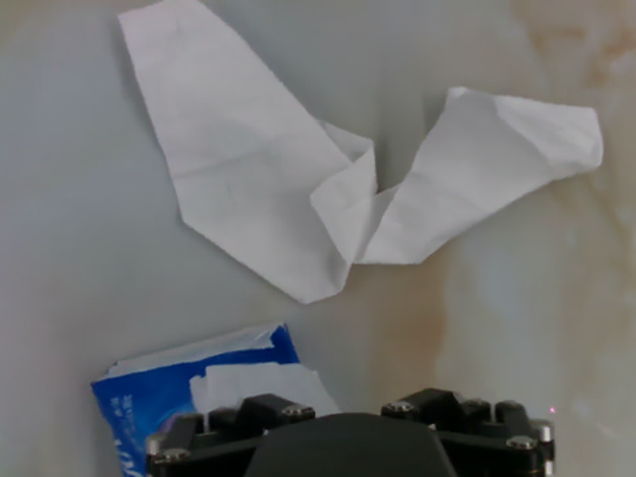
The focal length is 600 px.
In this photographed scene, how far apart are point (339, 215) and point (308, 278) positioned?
0.136 ft

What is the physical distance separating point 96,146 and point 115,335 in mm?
106

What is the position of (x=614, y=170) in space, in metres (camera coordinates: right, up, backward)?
(0.178, 0.041, -0.352)

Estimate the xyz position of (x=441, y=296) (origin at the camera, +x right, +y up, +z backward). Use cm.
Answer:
(7.2, -3.3, -34.3)

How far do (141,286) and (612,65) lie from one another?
12.10 inches

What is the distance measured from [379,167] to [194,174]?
0.106m

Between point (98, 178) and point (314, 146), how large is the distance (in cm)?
12.1

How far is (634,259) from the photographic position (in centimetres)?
34.9

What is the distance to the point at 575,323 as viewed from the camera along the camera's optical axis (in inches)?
13.56

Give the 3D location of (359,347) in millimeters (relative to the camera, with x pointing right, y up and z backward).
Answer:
(24, -62, -340)

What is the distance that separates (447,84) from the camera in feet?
1.157

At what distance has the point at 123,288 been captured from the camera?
33.8cm

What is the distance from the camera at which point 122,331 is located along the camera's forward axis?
1.105 ft

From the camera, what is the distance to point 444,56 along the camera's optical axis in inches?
13.94

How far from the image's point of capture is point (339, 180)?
0.330 meters

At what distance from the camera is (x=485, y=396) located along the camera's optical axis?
0.340 meters

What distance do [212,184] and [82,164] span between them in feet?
0.236

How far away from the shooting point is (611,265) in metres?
0.348
